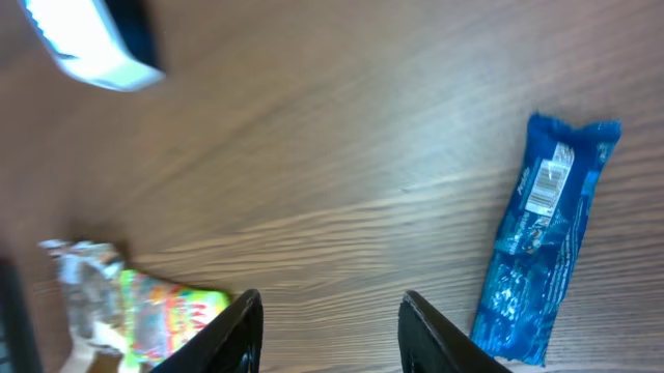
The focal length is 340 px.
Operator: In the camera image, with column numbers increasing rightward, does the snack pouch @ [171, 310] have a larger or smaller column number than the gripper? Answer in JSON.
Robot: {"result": "smaller"}
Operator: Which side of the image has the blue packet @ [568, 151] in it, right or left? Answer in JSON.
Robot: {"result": "right"}
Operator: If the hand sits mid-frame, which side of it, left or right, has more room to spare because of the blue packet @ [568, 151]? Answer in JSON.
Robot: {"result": "left"}
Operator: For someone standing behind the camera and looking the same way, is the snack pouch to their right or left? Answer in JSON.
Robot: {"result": "left"}
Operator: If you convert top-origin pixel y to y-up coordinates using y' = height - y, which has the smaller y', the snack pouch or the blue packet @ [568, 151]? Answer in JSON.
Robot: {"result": "the snack pouch"}
